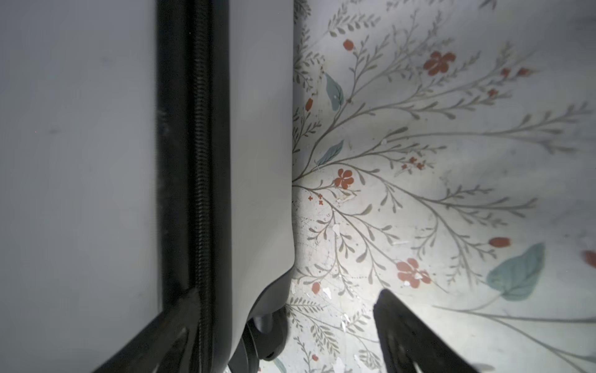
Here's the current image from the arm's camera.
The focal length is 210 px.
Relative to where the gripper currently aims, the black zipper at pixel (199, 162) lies 4 centimetres to the left and 5 centimetres up.
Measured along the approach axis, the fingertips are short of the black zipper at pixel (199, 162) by 3 centimetres.
